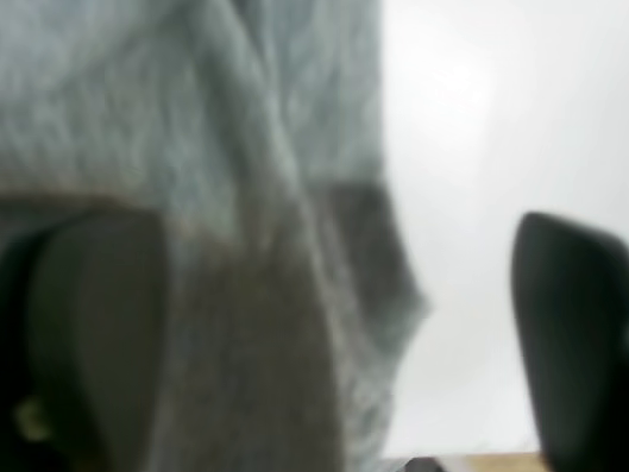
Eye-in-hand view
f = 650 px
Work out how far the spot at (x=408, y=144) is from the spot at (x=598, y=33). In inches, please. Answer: 1.9 inches.
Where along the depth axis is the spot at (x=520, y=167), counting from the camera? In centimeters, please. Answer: 14.8 centimeters.
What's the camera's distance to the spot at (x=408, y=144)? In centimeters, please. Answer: 14.2 centimeters.
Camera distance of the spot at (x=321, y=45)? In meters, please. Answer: 0.130 meters.
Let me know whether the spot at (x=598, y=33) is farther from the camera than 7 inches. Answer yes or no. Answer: No.
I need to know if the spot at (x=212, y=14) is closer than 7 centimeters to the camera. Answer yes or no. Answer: No.
